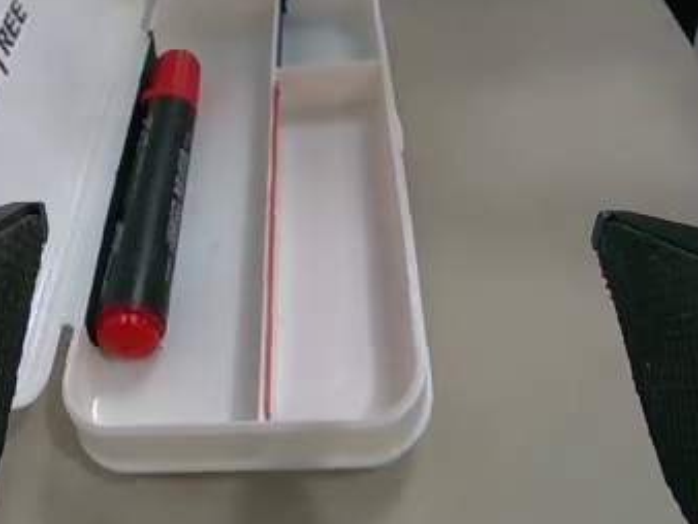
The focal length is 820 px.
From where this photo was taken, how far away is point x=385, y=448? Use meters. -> 0.194 meters
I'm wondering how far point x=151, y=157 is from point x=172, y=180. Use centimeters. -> 1.0 centimeters
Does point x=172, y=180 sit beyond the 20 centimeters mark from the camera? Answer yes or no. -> Yes
